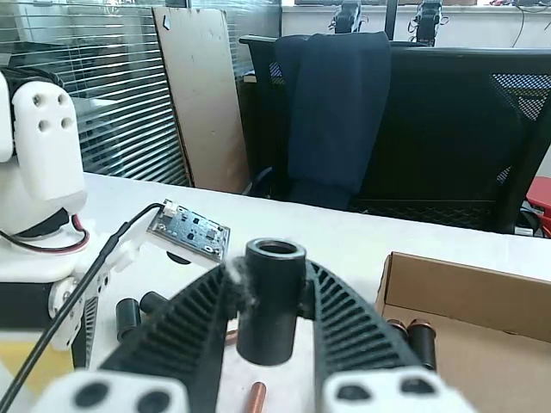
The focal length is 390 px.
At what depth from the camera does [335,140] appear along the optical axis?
1.579ft

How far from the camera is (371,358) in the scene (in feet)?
0.281

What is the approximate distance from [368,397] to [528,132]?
58.5 cm

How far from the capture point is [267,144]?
66.5 centimetres

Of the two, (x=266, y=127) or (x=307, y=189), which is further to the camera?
(x=266, y=127)

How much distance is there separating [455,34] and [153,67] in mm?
1253

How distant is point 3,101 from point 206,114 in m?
1.165

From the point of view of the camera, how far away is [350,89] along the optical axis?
0.461 m

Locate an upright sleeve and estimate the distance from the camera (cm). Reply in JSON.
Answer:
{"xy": [269, 323], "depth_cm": 12.2}

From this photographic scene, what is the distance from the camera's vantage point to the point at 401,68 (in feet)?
1.520

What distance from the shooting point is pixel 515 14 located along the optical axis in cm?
150.8

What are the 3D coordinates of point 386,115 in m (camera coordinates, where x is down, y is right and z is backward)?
(-0.121, 0.135, -0.516)

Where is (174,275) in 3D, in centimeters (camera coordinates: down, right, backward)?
(6.3, -10.1, -35.8)

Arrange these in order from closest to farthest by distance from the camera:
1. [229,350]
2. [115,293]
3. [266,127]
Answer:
[229,350] → [115,293] → [266,127]

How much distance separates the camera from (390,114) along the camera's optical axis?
51.4 cm

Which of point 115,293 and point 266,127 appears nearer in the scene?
point 115,293

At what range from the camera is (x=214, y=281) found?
11.6 centimetres

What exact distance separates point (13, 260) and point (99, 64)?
984 millimetres
